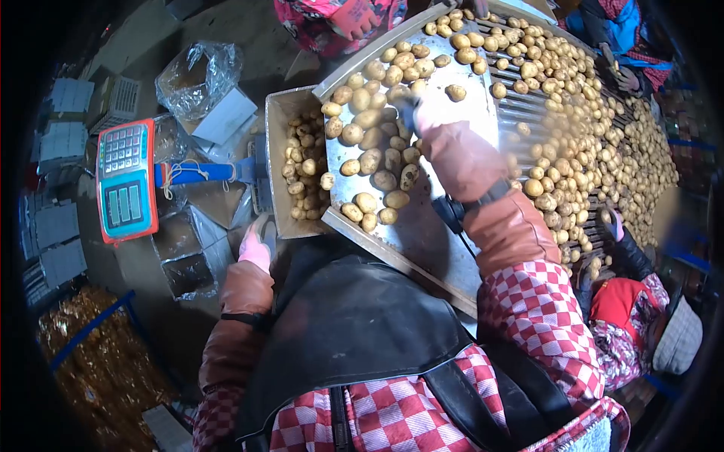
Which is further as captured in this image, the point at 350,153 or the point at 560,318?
the point at 350,153

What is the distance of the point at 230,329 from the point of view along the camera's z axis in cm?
31.9

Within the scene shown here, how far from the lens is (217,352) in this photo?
0.876 ft

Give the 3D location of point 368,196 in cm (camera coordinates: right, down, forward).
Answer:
(-2.0, -6.4, 50.4)

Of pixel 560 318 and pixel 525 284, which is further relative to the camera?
pixel 525 284

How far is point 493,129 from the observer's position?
52.3 centimetres

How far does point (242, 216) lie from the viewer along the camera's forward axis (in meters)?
1.00

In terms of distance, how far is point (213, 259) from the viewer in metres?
1.02

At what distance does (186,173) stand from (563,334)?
2.694 feet

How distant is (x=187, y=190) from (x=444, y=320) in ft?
4.28

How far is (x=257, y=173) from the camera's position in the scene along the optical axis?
0.84 m

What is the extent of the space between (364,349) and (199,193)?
1.34 metres

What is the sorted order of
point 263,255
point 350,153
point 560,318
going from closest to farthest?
1. point 560,318
2. point 263,255
3. point 350,153

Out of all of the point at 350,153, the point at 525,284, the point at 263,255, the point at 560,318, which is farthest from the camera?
the point at 350,153

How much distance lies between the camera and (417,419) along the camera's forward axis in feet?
0.34

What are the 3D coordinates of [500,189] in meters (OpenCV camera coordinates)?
(0.177, -0.053, 0.296)

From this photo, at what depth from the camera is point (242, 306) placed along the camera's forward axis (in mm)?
351

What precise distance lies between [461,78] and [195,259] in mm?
1513

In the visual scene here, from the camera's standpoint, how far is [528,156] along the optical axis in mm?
551

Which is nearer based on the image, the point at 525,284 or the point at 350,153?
the point at 525,284

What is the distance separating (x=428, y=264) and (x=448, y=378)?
1.443 ft

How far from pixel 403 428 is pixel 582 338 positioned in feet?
0.59

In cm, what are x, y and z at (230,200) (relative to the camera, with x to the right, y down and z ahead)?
(-78.3, -13.7, 104.8)
